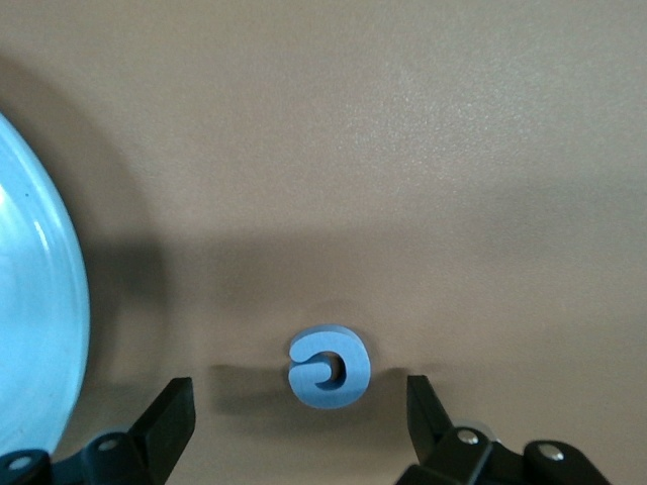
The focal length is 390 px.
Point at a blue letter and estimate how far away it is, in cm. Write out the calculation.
Pixel: (331, 367)
Edge pixels: (329, 325), (329, 409)
Apparent size = 409 - 325 = 84 px
True size ~ 3.3 cm
Distance from the camera = focal length * true size / apparent size = 390 * 3.3 / 84 = 15.3 cm
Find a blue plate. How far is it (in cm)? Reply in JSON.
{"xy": [35, 323], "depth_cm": 14.7}
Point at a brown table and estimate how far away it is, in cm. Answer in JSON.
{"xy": [404, 152], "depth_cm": 14.4}
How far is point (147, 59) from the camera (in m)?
0.141
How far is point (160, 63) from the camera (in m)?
0.142
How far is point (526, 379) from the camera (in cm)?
15.3
